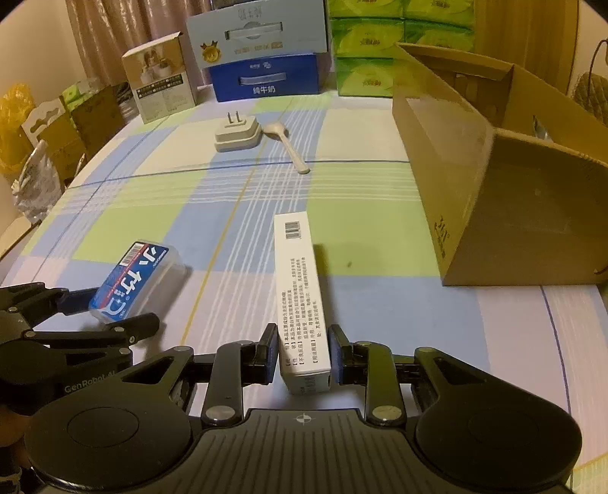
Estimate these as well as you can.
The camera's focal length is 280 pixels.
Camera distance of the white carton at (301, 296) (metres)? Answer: I'd say 0.143 m.
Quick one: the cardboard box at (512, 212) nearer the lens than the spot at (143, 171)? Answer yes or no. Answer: yes
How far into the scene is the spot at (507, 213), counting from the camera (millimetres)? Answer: It's roughly 139 mm from the lens.
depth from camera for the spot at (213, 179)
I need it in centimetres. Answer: It's roughly 33.1 cm from the lens.
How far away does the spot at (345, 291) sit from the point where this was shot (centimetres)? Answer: Roughly 21.0 cm from the viewpoint.
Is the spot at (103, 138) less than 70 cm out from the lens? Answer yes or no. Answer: no
